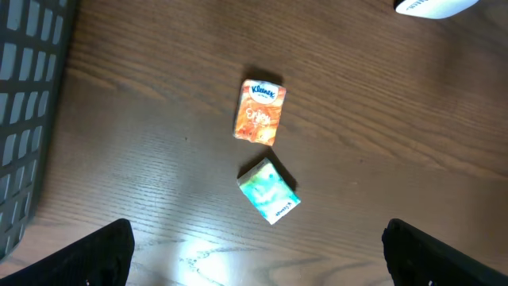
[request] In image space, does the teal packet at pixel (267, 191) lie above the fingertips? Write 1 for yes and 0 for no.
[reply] 1.
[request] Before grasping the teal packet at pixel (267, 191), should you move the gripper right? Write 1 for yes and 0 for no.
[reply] 1
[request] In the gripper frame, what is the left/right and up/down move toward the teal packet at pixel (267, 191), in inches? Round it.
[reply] It's 1 in to the right and 5 in down.
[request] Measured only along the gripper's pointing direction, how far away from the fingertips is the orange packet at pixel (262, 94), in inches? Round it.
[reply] Roughly 9 in.
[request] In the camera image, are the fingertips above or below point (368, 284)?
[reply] In the camera image, the fingertips are above point (368, 284).
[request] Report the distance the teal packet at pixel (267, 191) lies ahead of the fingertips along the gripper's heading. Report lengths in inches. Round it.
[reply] I'd say 8 in.
